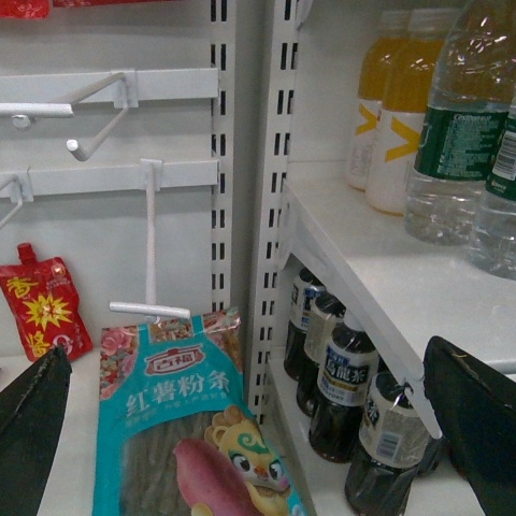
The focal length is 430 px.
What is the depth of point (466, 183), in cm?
34.9
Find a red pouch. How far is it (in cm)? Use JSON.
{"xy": [43, 303], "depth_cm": 56.7}
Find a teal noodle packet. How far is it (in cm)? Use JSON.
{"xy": [173, 431], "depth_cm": 44.6}
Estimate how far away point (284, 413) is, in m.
0.60
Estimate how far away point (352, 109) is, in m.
0.51
